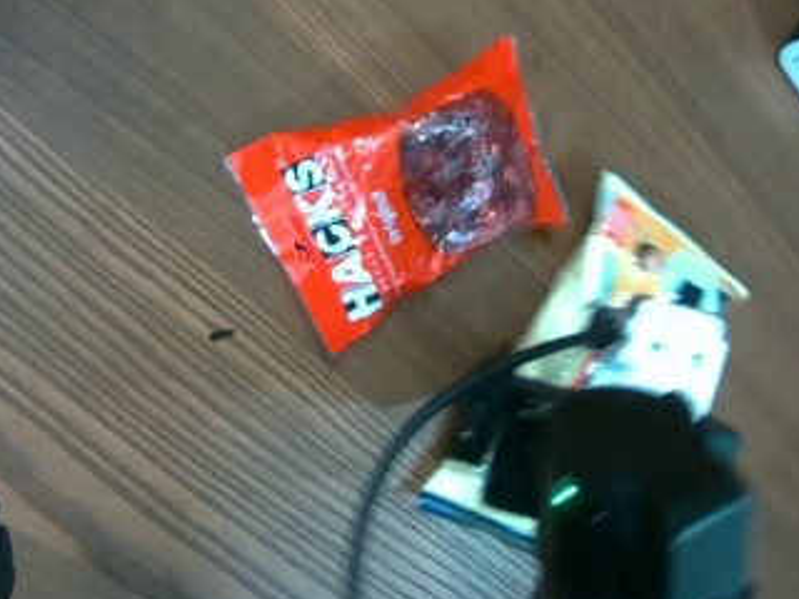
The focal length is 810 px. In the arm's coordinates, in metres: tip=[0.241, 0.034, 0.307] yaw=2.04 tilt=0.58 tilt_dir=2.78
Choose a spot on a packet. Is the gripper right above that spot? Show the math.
Packet: pixel (388, 190)
Spot straight below the gripper: (116, 264)
Gap right in the image ≈ 0.127 m
Gap up in the image ≈ 0.036 m
Image right, in the arm's axes = (cos(yaw), sin(yaw)) = (cos(2.04), sin(2.04)) = (-0.452, 0.892)
Image up, in the arm's axes = (-sin(yaw), cos(yaw)) = (-0.892, -0.452)
Move = gap right · image right + gap up · image up = 0.127 · (-0.452, 0.892) + 0.036 · (-0.892, -0.452) = (-0.090, 0.097) m
New position = tip + move = (0.241, 0.034) + (-0.090, 0.097) = (0.151, 0.131) m
Distance to move = √((-0.090)² + 0.097²) = 0.132 m
Lined up (within 0.02 m)? 0.132 ≥ 0.02, so no
